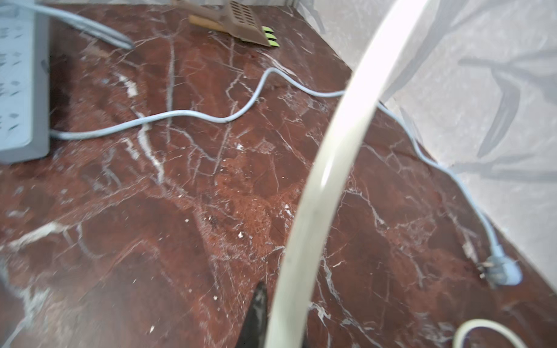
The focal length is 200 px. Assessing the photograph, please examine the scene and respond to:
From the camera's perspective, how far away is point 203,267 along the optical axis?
21.9 cm

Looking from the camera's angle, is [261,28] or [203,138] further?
[261,28]

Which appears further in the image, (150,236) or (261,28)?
(261,28)

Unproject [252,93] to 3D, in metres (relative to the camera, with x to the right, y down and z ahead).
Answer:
(-0.049, -0.137, 0.372)

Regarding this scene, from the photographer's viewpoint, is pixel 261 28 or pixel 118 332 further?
pixel 261 28

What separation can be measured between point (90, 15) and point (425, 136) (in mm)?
693

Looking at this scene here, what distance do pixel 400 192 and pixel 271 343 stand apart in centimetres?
36.3

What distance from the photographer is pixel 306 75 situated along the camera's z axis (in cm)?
44.7

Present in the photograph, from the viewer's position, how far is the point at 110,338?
17.3 centimetres

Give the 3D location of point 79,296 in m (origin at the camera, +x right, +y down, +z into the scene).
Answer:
(-0.183, 0.105, 0.179)

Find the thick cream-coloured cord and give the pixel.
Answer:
[313, 217]

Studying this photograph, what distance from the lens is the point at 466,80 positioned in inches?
15.25

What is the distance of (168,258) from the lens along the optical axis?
0.701 ft

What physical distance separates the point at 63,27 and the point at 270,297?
1.645 ft

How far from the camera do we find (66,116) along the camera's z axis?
252mm

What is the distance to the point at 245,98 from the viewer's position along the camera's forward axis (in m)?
0.36

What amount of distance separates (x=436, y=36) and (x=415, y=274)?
0.40m

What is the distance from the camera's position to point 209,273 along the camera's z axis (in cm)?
21.8
